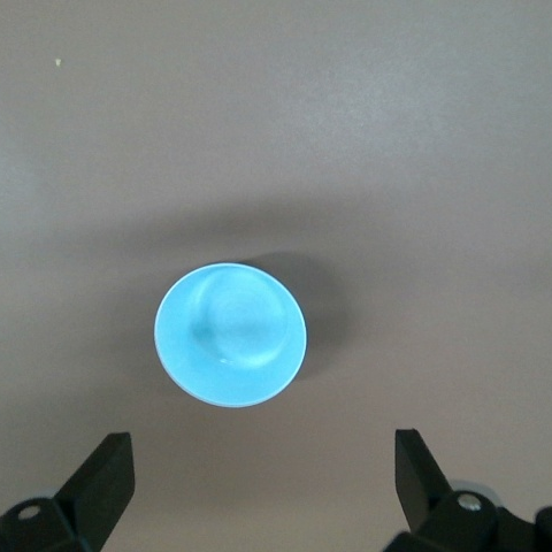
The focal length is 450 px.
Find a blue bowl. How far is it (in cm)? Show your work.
Location: (230, 328)
Edges: (154, 335), (305, 335)
Apparent size = 305 - 154 = 151 px
True size: about 12.1 cm
Distance = focal length * true size / apparent size = 450 * 12.1 / 151 = 36.1 cm
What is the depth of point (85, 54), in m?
0.35
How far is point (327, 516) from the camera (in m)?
0.45
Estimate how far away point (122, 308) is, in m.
0.40
